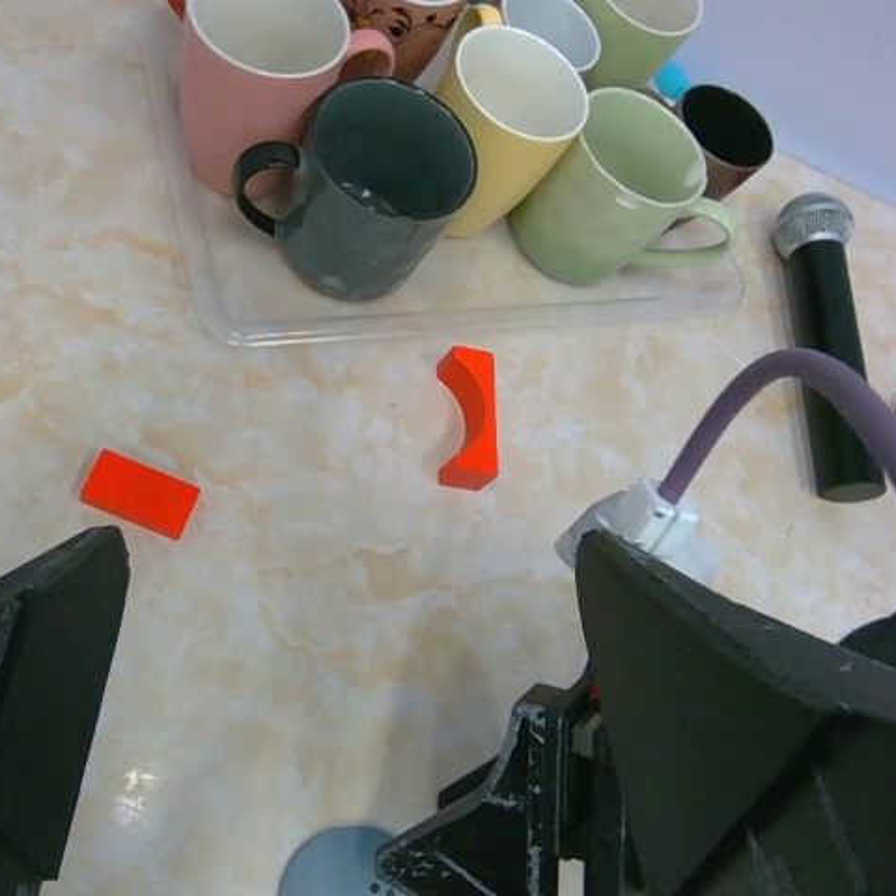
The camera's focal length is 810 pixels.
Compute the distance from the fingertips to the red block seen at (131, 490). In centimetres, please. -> Something like 25.0 cm.
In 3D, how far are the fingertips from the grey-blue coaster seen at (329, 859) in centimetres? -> roughly 25.7 cm
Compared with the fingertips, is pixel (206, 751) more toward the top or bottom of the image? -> Pixel (206, 751) is closer to the bottom edge than the fingertips.
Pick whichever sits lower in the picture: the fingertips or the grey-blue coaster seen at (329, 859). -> In the picture, the grey-blue coaster seen at (329, 859) appears lower than the fingertips.
